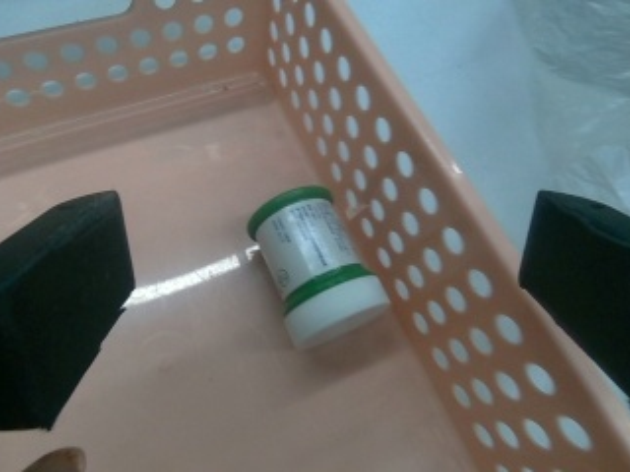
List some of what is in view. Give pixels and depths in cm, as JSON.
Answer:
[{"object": "white bottle", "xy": [317, 264], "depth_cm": 15.7}]

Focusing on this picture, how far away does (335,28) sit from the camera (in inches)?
6.04

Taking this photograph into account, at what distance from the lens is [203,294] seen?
184mm

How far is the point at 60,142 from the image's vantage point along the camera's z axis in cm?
20.5

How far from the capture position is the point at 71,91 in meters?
0.20

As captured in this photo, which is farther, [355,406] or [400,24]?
[400,24]

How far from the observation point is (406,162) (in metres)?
0.14

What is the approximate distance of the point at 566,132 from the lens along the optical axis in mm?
241

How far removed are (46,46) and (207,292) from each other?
124 millimetres

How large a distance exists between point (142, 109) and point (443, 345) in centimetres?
18.2

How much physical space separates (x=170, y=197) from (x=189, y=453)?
111 millimetres

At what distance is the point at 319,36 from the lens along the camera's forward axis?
16.6 centimetres

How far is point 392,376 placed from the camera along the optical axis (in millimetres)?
179

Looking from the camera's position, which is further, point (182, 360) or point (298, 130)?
point (298, 130)

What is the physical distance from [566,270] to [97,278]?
88 millimetres

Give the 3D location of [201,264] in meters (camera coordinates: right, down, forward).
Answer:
(-0.051, 0.013, 0.189)

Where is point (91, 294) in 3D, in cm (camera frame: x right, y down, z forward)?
(-4.0, 1.0, 7.5)
